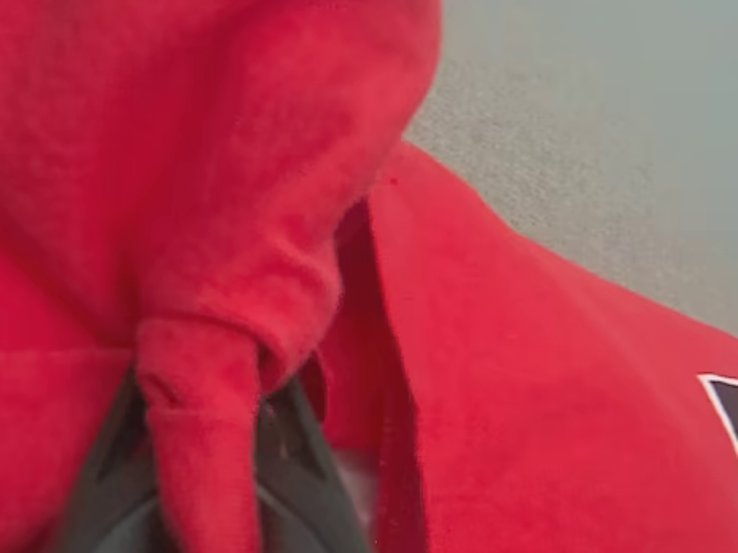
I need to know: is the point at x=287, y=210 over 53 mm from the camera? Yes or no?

yes

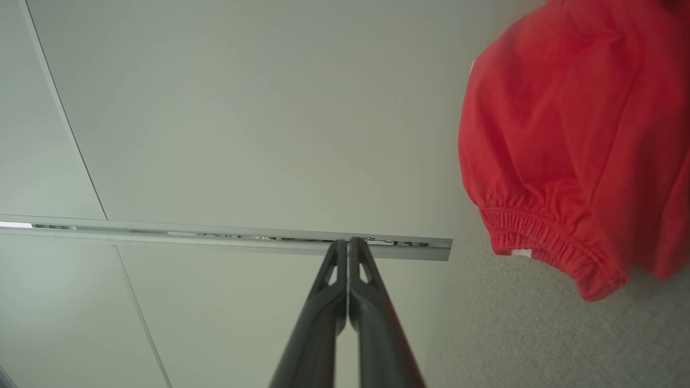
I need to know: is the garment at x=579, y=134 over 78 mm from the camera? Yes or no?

yes

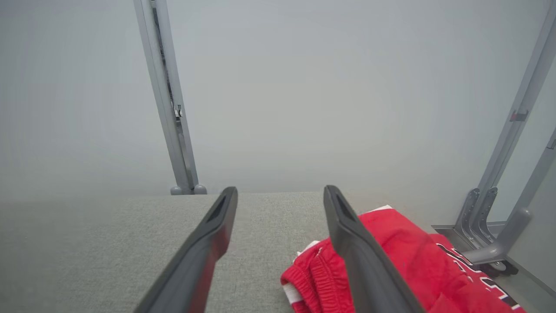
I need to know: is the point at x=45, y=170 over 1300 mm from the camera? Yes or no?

no

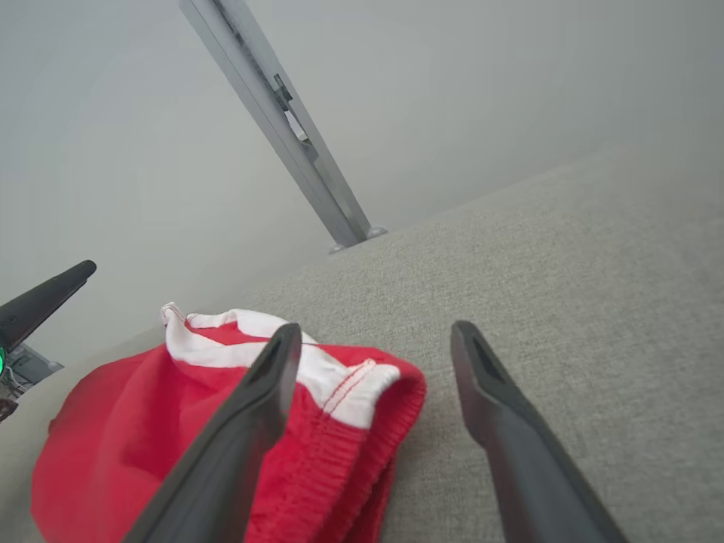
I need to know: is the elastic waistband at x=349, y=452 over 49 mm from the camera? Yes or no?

yes

